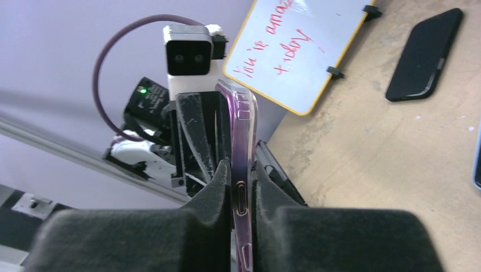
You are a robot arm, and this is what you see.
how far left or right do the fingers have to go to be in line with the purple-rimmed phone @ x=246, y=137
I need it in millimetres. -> Right: 2 mm.
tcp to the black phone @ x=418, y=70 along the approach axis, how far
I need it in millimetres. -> 234 mm.
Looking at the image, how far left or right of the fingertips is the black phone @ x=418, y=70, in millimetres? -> Right: 266 mm.
